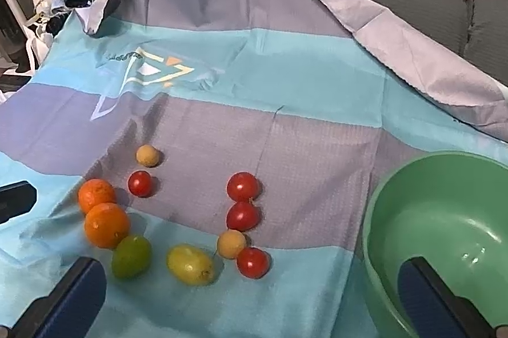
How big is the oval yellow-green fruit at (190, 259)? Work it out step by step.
True size ≈ 3.4 cm
Opposite edges: (190, 245), (190, 285)
Size in the image = 285 − 245 = 40 px
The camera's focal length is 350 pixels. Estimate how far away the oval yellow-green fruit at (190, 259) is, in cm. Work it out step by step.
Depth = focal length × true size ÷ size in the image = 350 × 3.4 ÷ 40 = 29.8 cm
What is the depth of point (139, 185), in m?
0.361
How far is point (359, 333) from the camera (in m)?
0.250
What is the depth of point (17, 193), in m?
0.154
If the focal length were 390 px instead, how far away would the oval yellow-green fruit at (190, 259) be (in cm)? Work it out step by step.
Depth = focal length × true size ÷ size in the image = 390 × 3.4 ÷ 40 = 33.1 cm
